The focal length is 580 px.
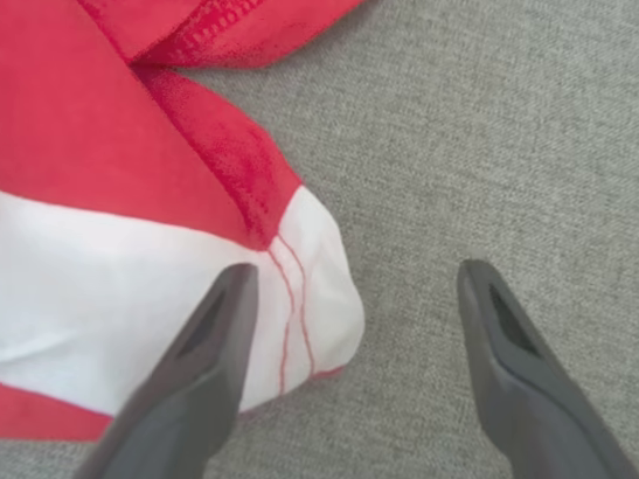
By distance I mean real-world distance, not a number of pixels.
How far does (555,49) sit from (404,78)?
0.041m

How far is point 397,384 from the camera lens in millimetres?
126

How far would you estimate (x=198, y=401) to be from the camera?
0.082m

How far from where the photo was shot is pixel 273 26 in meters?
0.132

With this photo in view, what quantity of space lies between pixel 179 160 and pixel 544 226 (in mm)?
84

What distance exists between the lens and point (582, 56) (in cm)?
14.5

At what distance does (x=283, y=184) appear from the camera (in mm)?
129

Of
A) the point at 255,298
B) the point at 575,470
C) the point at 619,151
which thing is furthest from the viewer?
the point at 619,151

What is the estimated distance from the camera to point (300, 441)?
0.124 m

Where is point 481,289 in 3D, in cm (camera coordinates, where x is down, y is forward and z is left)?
(0.9, 10.1, -3.0)

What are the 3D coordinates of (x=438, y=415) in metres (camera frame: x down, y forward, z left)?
(0.039, 0.124, -0.027)

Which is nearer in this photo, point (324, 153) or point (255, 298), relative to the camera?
point (255, 298)

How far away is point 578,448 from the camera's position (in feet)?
0.227

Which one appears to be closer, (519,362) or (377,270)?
(519,362)

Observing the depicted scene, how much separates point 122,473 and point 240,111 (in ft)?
0.287

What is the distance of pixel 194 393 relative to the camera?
3.21 inches

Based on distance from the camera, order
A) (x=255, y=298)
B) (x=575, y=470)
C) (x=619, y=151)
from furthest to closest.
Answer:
(x=619, y=151) > (x=255, y=298) > (x=575, y=470)

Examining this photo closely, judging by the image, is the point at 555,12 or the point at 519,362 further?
the point at 555,12

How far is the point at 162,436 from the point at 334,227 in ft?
0.204

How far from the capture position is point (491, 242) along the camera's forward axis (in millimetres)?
132

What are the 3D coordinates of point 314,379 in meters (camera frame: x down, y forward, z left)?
(0.031, 0.125, 0.001)

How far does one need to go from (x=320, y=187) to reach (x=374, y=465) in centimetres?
6.5
